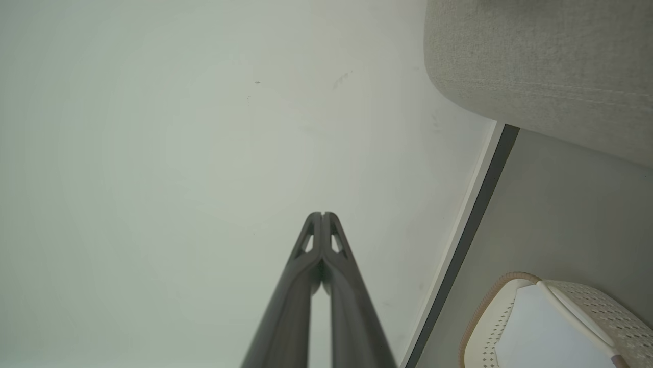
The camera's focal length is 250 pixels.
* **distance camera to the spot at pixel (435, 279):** 74 centimeters
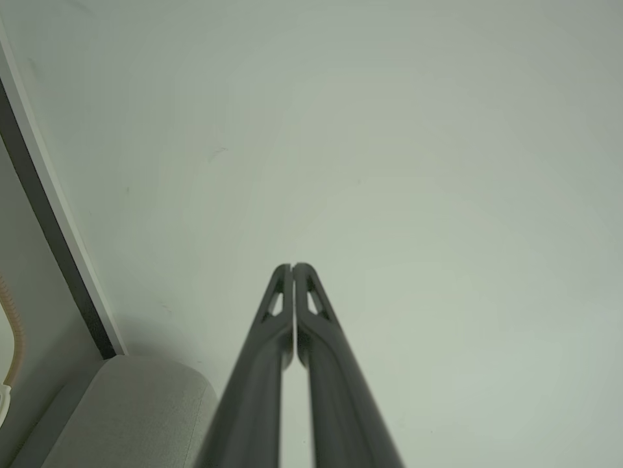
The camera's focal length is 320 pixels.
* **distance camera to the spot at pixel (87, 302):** 67 centimeters
